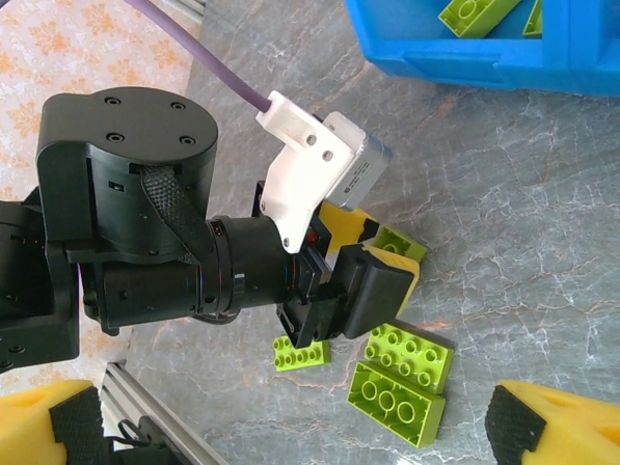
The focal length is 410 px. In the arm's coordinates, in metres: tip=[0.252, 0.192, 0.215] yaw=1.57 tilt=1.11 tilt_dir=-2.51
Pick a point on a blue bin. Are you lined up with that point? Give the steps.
Blue bin: at (574, 57)
Spot straight below the gripper: (579, 394)
Error right in the image: about 0.050 m
Error up in the image: about 0.153 m
Image right, in the arm's axes = (cos(yaw), sin(yaw)) = (cos(1.57), sin(1.57)) = (0.001, 1.000)
Image up, in the arm's axes = (-sin(yaw), cos(yaw)) = (-1.000, 0.001)
Move = error right * image right + error up * image up = 0.050 * (0.001, 1.000) + 0.153 * (-1.000, 0.001) = (-0.153, 0.050) m
Target = tip + move = (0.252, 0.192) + (-0.153, 0.050) = (0.099, 0.242) m
Length of the move = sqrt((-0.153)^2 + 0.050^2) = 0.161 m
Lined up (within 0.02 m)? 0.161 >= 0.02, so no
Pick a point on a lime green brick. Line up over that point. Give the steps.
Lime green brick: at (389, 241)
Spot straight below the gripper: (579, 394)
Error right in the image: about -0.098 m
Error up in the image: about 0.112 m
Image right, in the arm's axes = (cos(yaw), sin(yaw)) = (cos(1.57), sin(1.57)) = (0.001, 1.000)
Image up, in the arm's axes = (-sin(yaw), cos(yaw)) = (-1.000, 0.001)
Move = error right * image right + error up * image up = -0.098 * (0.001, 1.000) + 0.112 * (-1.000, 0.001) = (-0.112, -0.098) m
Target = tip + move = (0.252, 0.192) + (-0.112, -0.098) = (0.140, 0.094) m
Length of the move = sqrt((-0.112)^2 + (-0.098)^2) = 0.149 m
Lined up to begin with (within 0.02 m)? 0.149 >= 0.02, so no
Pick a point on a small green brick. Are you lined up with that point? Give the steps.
Small green brick: at (289, 358)
Spot straight below the gripper: (579, 394)
Error right in the image: about -0.223 m
Error up in the image: about 0.034 m
Image right, in the arm's axes = (cos(yaw), sin(yaw)) = (cos(1.57), sin(1.57)) = (0.001, 1.000)
Image up, in the arm's axes = (-sin(yaw), cos(yaw)) = (-1.000, 0.001)
Move = error right * image right + error up * image up = -0.223 * (0.001, 1.000) + 0.034 * (-1.000, 0.001) = (-0.034, -0.223) m
Target = tip + move = (0.252, 0.192) + (-0.034, -0.223) = (0.218, -0.031) m
Length of the move = sqrt((-0.034)^2 + (-0.223)^2) = 0.226 m
Lined up (within 0.02 m)? 0.226 >= 0.02, so no
